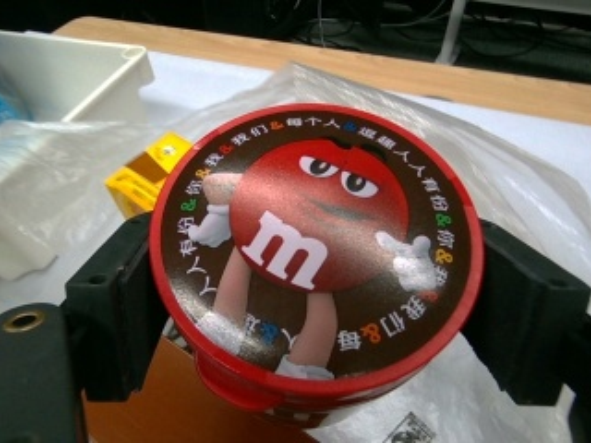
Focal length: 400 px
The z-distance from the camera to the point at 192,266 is 7.3 cm.
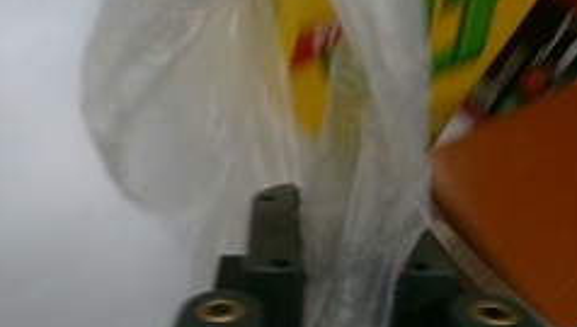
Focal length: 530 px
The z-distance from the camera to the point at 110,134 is 16.2 cm.
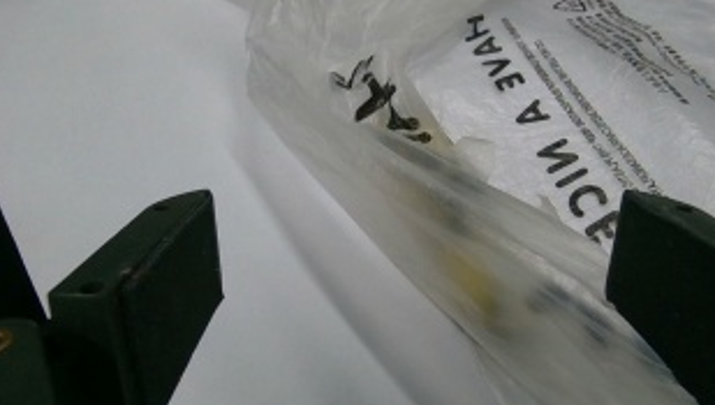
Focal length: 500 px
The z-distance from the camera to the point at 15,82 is 28.0 cm.
